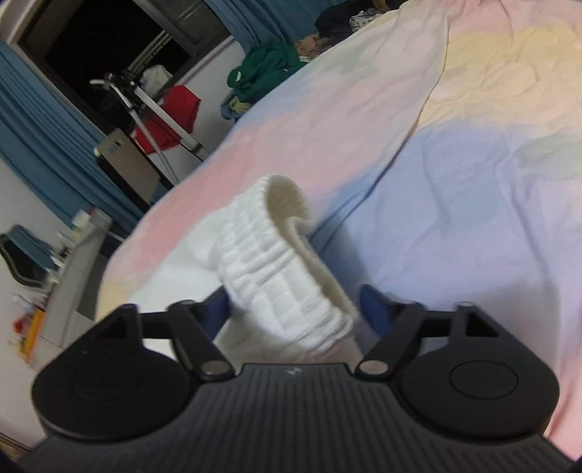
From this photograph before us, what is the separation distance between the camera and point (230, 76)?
134.7 centimetres

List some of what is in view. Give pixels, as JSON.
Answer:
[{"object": "ribbed waistband", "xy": [276, 262]}]

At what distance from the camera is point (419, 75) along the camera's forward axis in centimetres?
35.2

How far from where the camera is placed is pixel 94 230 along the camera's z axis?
1541mm

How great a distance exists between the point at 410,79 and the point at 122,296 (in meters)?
0.733

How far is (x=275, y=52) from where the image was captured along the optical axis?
4.078ft

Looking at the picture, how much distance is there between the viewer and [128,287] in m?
0.526

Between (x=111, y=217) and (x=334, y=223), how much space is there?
2199mm

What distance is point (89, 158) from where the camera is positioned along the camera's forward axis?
1.531 m

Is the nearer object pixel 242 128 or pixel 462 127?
pixel 462 127

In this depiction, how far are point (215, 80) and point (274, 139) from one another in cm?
143.1

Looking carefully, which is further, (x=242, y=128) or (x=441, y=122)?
(x=242, y=128)

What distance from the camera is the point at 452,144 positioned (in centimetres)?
24.7

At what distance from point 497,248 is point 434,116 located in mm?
206

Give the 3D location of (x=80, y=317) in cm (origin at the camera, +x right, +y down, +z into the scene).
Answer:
(-121.2, 51.2, 109.6)

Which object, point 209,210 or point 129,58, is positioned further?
point 129,58

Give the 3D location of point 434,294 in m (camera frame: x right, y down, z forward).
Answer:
(0.100, 0.049, 0.173)

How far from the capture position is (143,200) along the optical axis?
1080 millimetres
